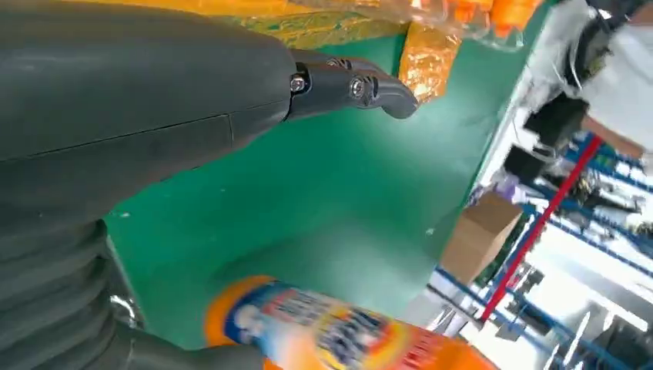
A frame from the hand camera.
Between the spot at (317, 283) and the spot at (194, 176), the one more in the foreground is the spot at (194, 176).
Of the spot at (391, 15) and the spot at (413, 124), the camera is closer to the spot at (391, 15).
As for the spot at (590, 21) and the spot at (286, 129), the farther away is the spot at (590, 21).
